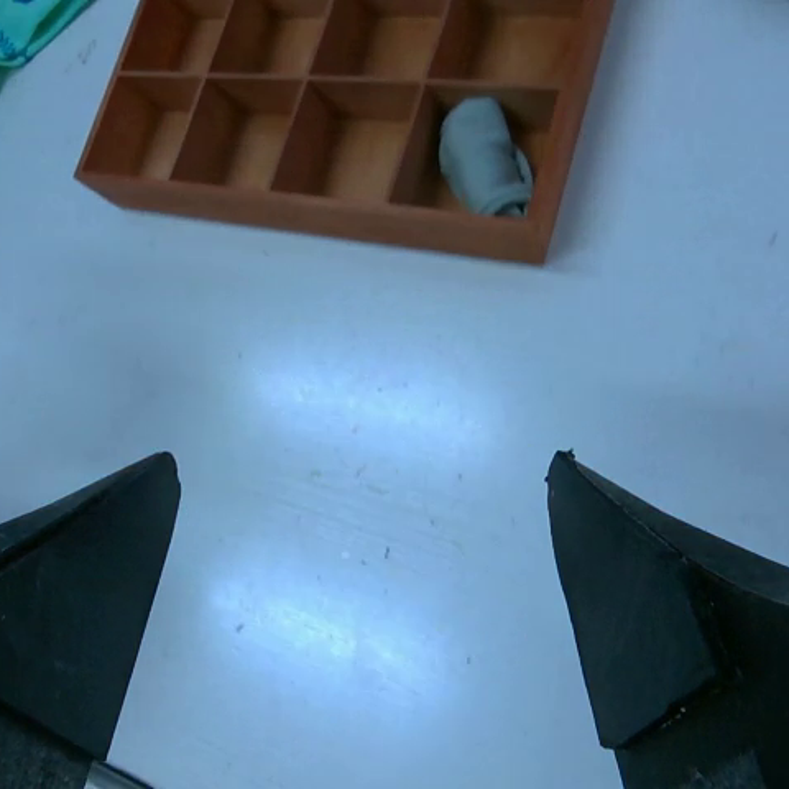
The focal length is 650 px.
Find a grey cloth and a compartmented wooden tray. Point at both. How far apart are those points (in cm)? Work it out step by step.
Grey cloth: at (485, 168), depth ~ 37.2 cm
Compartmented wooden tray: at (273, 114), depth ~ 47.9 cm
Difference in the image plane ~ 16.1 cm
Depth difference = 47.9 - 37.2 = 10.7 cm
Total distance = sqrt(difference in the image plane**2 + depth difference**2) = sqrt(16.1**2 + 10.7**2) = 19.3 cm
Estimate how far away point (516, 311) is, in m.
0.389
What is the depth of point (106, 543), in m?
0.113
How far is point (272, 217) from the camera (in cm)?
44.0
